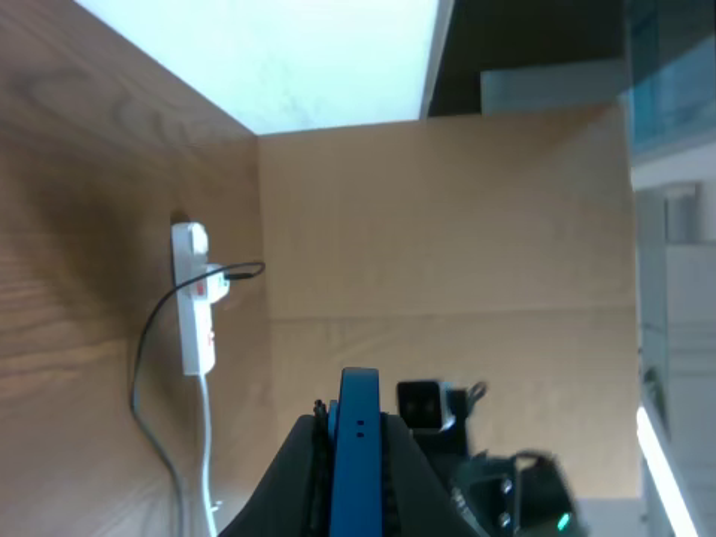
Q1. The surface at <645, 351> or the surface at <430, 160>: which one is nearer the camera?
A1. Of the two, the surface at <645, 351> and the surface at <430, 160>, the one nearest the camera is the surface at <430, 160>.

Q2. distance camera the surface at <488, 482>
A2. The depth of the surface at <488, 482> is 32.8 cm.

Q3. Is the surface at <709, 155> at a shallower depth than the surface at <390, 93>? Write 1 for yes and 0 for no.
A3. 0

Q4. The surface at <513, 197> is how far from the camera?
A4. The range from the camera to the surface at <513, 197> is 99.2 cm.

